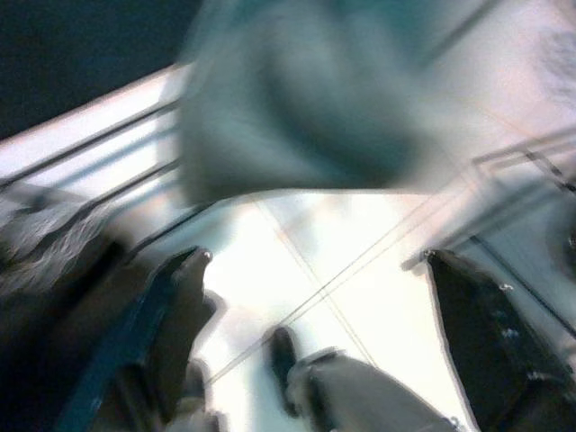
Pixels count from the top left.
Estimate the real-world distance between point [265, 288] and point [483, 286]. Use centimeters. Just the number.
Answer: 66
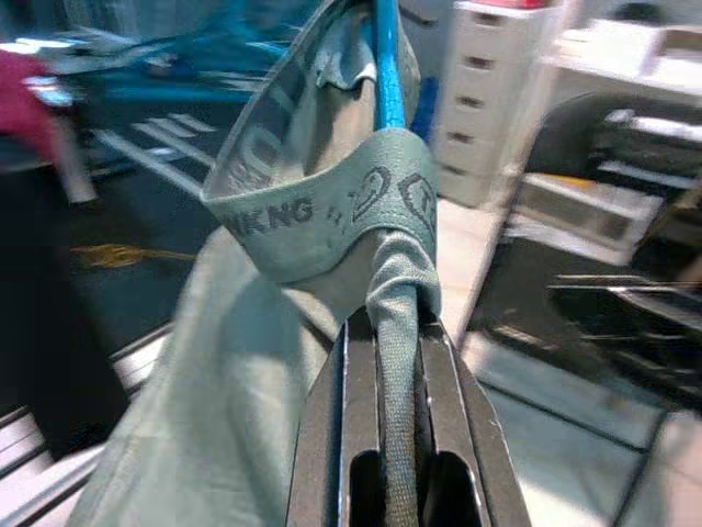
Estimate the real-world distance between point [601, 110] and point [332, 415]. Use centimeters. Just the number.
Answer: 98
